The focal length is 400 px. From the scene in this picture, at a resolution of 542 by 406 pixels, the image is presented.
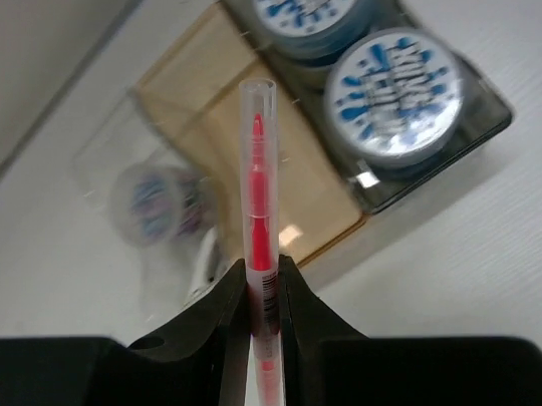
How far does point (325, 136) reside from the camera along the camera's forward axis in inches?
8.32

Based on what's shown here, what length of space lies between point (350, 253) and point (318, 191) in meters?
0.047

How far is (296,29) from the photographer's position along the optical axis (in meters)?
0.204

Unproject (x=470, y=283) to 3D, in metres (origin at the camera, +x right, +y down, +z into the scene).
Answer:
(0.121, 0.049, 0.234)

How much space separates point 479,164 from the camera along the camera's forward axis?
0.772ft

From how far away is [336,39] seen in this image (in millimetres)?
204

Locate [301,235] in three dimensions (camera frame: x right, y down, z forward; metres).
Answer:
(0.022, 0.023, 0.280)

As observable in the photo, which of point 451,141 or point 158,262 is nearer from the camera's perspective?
point 451,141

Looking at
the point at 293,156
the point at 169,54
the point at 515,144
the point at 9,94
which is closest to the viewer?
the point at 515,144

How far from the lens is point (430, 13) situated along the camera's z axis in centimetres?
25.0

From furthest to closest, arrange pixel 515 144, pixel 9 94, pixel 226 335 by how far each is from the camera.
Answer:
pixel 9 94, pixel 515 144, pixel 226 335

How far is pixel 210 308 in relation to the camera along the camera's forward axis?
95 millimetres

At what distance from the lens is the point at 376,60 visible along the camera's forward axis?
0.188 m

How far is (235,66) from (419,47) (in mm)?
149

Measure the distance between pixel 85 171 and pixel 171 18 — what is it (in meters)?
0.158

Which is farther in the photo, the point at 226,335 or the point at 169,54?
the point at 169,54

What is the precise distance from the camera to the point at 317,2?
0.659 ft

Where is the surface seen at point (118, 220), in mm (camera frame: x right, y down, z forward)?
(-107, 12, 281)

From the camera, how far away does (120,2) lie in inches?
14.20

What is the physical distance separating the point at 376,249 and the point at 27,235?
0.351 m

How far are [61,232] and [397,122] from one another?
1.105ft

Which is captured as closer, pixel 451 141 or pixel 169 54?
pixel 451 141

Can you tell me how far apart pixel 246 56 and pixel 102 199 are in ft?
0.607
